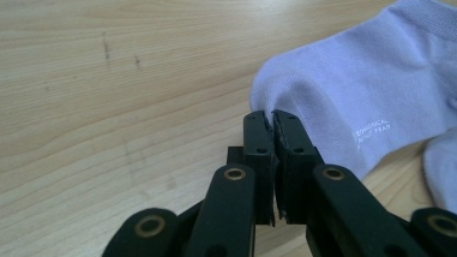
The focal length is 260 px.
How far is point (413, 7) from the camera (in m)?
0.155
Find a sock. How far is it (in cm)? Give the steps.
Location: (389, 83)
Opposite edges: (357, 27), (412, 142)
Size in pixels = √((412 - 357)² + (142 - 27)²) = 127 px
Real size ≈ 8.1 cm
Distance = focal length × real size / size in pixels = 260 × 8.1 / 127 = 16.6 cm
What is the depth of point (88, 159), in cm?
16.2
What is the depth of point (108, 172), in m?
0.160
